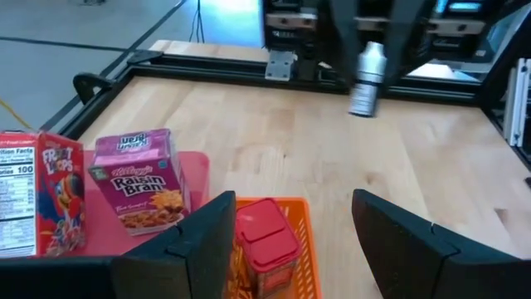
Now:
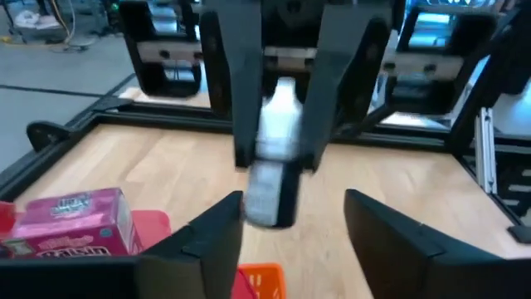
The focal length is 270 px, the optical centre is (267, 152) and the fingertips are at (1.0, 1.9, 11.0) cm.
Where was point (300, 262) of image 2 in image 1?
[323, 201]
